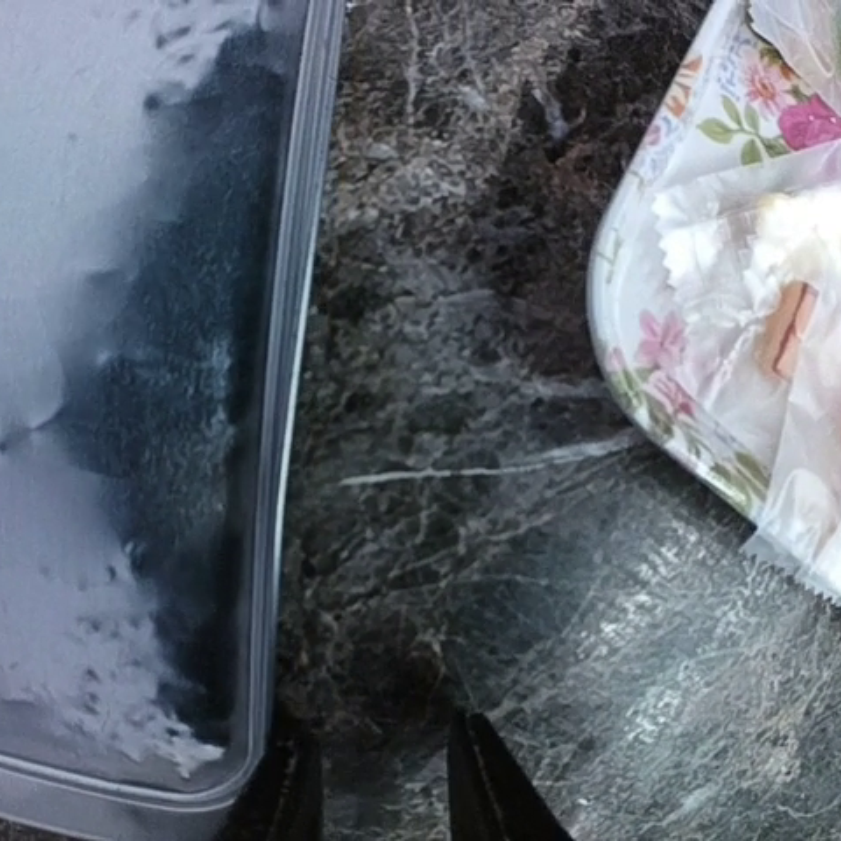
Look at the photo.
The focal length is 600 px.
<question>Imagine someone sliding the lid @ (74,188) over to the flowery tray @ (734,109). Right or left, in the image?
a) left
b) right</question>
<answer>b</answer>
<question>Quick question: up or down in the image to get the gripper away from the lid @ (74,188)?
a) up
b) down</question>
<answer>b</answer>
